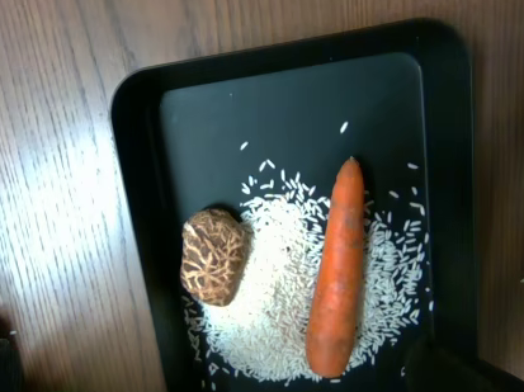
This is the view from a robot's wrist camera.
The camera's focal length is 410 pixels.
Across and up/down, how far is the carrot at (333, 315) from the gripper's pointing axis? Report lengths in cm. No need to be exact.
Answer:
7 to the right, 9 down
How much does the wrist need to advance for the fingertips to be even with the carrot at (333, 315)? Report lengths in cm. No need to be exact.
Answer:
13
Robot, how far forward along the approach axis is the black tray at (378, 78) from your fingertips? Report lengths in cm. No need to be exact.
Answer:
18
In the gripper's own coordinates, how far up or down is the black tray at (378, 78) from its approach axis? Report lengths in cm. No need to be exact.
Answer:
4 up
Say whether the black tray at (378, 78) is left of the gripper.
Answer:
nope
